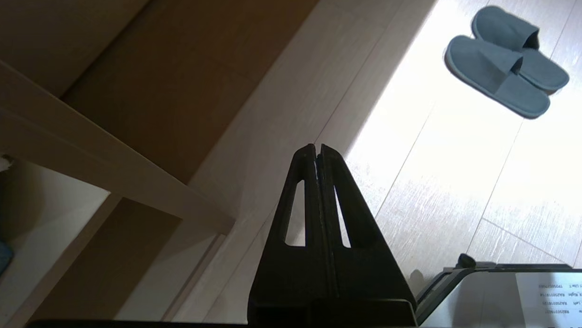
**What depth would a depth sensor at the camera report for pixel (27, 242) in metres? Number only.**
0.228

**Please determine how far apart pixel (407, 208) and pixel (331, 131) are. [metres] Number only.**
0.242

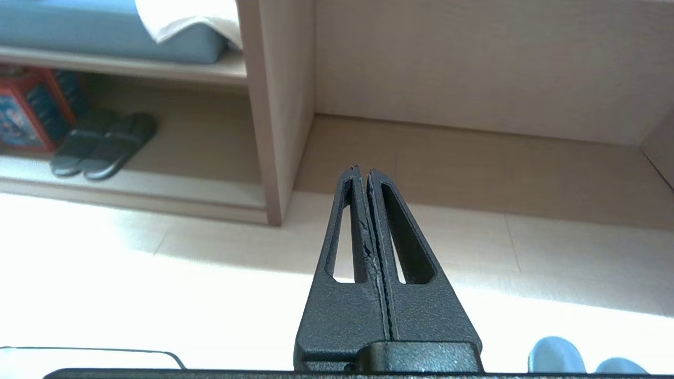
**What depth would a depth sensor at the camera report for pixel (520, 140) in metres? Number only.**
1.190

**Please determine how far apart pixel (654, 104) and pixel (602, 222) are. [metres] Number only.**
0.459

